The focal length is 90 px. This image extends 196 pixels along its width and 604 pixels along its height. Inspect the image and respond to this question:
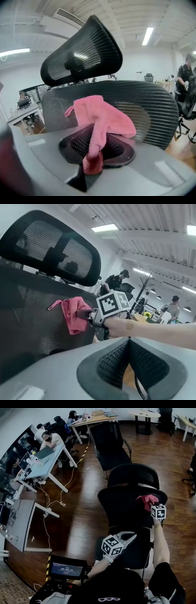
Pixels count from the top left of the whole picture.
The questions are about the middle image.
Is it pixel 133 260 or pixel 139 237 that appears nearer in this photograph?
pixel 139 237

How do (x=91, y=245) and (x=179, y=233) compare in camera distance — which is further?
(x=179, y=233)

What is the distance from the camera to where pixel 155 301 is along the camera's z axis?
12.876ft

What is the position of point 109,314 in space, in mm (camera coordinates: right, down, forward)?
(33, 38, 263)

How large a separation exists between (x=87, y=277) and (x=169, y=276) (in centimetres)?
448.6

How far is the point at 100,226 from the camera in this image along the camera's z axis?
83.29 inches

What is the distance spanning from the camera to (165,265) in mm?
2524

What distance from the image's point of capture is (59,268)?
317mm

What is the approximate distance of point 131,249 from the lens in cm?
352.4

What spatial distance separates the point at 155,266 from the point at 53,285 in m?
3.706

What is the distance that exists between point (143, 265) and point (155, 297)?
5.694 ft

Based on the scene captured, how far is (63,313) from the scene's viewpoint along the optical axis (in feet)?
1.132

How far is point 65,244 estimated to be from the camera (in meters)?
0.283

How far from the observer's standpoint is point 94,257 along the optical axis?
0.332 meters

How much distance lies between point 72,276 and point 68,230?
164 millimetres

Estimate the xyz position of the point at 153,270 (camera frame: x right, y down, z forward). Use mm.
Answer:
(2644, -1580, 3724)

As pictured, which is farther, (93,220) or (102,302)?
(93,220)
